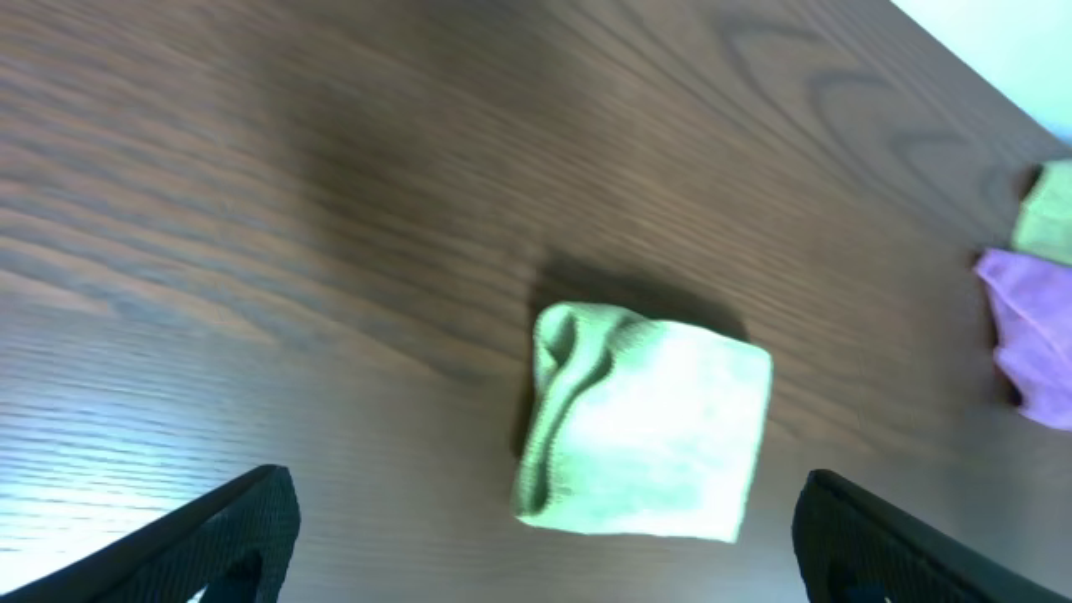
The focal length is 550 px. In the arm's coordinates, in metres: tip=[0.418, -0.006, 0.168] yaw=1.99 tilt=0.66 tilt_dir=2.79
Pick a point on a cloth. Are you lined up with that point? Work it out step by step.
Cloth: at (654, 387)
Where the gripper would land if it went straight down: (354, 374)
Gap right in the image ≈ 0.137 m
Gap up in the image ≈ -0.009 m
Image right, in the arm's axes = (cos(yaw), sin(yaw)) = (cos(1.99), sin(1.99)) = (-0.407, 0.913)
Image up, in the arm's axes = (-sin(yaw), cos(yaw)) = (-0.913, -0.407)
Move = gap right × image right + gap up × image up = 0.137 × (-0.407, 0.913) + (-0.009) × (-0.913, -0.407) = (-0.048, 0.129) m
Target = tip + move = (0.418, -0.006) + (-0.048, 0.129) = (0.370, 0.123) m
Length of the move = √((-0.048)² + 0.129²) = 0.138 m
Lined up (within 0.02 m)? 0.138 ≥ 0.02, so no
